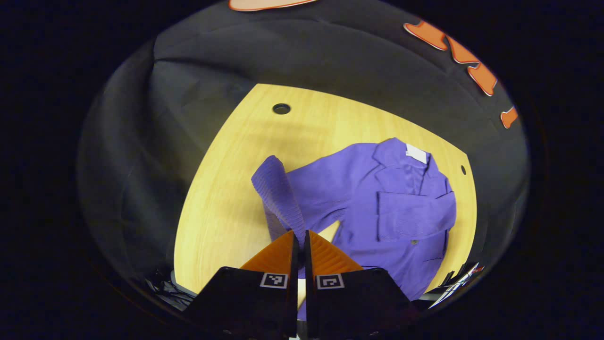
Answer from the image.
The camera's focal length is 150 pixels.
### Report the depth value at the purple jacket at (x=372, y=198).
The purple jacket at (x=372, y=198) sits about 31.7 cm away.

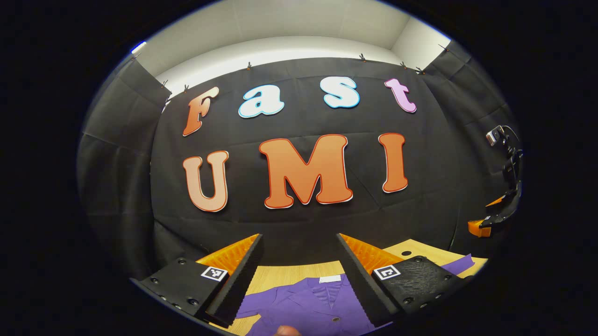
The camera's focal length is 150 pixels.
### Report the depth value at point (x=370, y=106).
Point (x=370, y=106) sits about 63.0 cm away.

